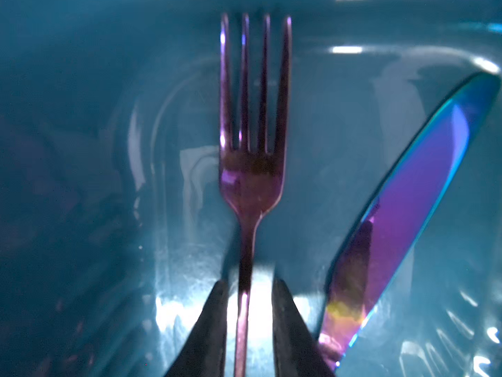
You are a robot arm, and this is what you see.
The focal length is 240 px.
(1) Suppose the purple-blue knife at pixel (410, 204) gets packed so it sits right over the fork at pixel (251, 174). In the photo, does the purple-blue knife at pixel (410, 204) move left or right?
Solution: left
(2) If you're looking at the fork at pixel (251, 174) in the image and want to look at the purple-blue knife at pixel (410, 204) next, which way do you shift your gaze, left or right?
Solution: right
